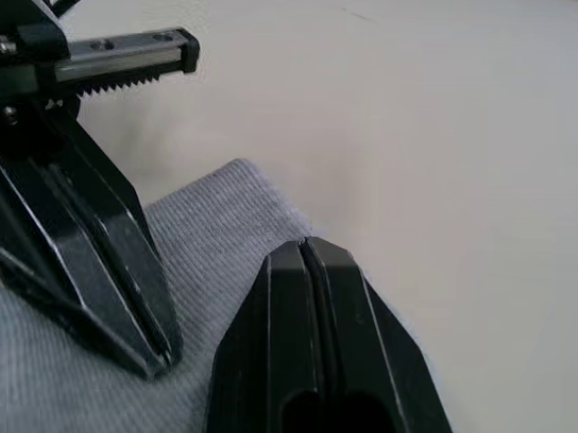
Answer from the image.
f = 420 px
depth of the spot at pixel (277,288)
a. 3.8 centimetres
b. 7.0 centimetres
b. 7.0 centimetres
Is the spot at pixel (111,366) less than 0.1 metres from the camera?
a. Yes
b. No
a. Yes
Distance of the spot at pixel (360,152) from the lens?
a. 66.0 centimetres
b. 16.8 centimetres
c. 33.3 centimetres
b. 16.8 centimetres
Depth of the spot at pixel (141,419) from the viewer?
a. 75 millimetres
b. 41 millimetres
a. 75 millimetres
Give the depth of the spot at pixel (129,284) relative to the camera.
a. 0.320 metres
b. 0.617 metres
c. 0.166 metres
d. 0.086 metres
d. 0.086 metres
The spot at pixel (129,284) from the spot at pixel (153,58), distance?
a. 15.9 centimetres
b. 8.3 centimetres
b. 8.3 centimetres
